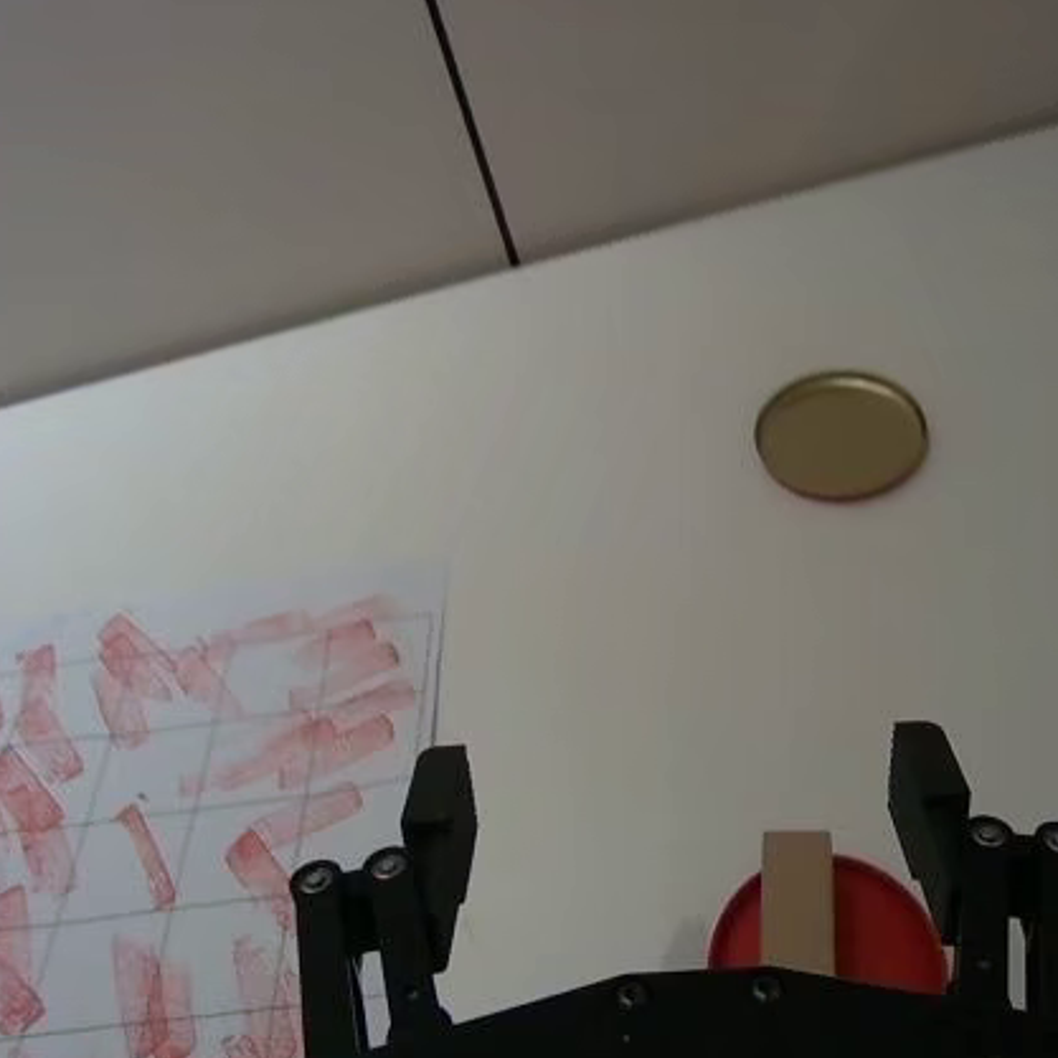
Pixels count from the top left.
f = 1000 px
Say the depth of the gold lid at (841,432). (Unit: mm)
389 millimetres

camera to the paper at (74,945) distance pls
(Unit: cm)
30.9 centimetres

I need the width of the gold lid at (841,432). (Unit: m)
0.066 metres

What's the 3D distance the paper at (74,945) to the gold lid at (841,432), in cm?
31.4 centimetres

